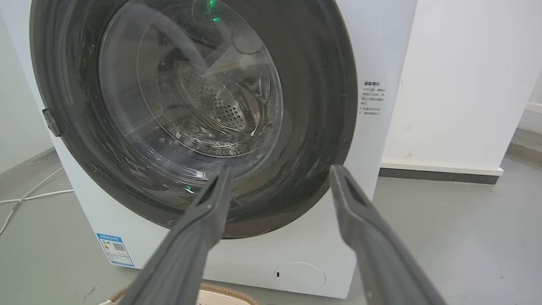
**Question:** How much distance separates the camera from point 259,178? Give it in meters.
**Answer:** Roughly 0.428 meters.

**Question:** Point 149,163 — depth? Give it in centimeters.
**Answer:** 49.2 centimeters, roughly.

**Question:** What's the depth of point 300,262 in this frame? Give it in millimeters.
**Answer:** I'd estimate 530 millimeters.

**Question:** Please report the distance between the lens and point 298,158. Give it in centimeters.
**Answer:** About 37.8 centimeters from the camera.

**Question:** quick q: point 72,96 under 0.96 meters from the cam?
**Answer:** Yep.

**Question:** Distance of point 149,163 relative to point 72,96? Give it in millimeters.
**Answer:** ~164 millimeters

